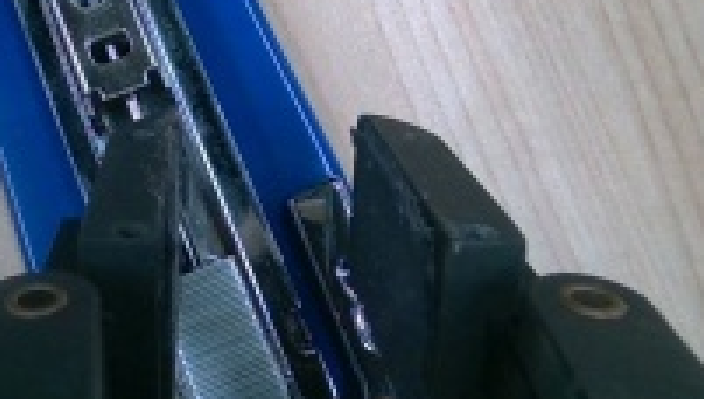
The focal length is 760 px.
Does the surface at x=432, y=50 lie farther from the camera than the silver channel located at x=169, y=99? yes
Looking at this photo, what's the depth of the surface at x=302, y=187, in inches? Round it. Roughly 5 in from the viewpoint.
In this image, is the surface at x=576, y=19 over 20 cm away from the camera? no
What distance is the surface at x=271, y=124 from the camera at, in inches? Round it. 5 in or so.
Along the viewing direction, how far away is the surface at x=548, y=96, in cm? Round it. Close to 15 cm.
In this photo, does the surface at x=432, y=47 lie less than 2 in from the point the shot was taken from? no
